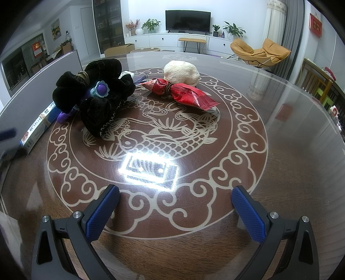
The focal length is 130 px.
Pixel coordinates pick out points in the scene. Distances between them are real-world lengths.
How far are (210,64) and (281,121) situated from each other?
0.824 feet

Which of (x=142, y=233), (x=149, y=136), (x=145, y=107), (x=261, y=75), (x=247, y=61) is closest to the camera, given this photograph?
(x=142, y=233)

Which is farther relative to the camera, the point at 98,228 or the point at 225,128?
the point at 225,128

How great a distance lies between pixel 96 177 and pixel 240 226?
0.145 meters

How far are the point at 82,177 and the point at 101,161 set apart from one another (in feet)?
0.095

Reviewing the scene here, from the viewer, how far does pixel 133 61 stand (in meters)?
0.332

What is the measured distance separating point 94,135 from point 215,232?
0.164 m

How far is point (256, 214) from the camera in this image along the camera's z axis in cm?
6.5

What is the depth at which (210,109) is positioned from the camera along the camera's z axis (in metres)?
0.178

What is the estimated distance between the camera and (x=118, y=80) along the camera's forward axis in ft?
0.494

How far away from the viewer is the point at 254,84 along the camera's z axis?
0.244 m

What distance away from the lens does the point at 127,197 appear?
0.107 m

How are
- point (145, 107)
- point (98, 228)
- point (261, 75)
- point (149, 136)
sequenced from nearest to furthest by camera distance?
1. point (98, 228)
2. point (149, 136)
3. point (145, 107)
4. point (261, 75)

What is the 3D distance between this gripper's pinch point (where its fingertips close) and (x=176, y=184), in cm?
1.4

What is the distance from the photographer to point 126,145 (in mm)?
141

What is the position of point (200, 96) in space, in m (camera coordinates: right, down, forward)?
(0.031, -0.064, 0.152)

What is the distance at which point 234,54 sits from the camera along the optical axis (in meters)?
1.677

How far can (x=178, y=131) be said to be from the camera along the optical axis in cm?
15.3

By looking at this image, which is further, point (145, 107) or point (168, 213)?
point (145, 107)

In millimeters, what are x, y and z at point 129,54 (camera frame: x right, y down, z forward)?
(-179, -369, 405)

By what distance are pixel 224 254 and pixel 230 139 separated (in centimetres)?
12.2

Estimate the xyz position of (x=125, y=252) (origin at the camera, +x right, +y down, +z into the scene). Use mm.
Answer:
(-40, 86, 78)

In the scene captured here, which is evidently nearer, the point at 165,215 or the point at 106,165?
the point at 165,215

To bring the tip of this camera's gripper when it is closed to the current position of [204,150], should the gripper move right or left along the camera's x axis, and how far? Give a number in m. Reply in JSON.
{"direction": "right", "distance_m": 0.031}

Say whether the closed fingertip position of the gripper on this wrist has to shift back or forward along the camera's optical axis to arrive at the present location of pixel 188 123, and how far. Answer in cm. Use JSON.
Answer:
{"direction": "forward", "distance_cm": 3.1}

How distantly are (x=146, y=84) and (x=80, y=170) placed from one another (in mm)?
152

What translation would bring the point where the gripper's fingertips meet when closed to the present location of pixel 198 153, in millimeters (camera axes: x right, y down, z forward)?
(24, -32, 6)
